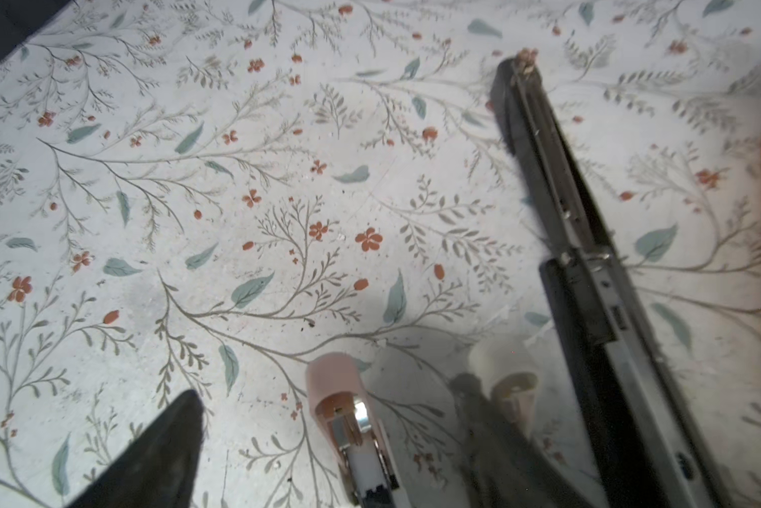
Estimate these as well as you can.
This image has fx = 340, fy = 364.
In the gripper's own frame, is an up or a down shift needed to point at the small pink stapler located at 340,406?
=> down
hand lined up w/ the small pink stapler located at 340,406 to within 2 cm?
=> no
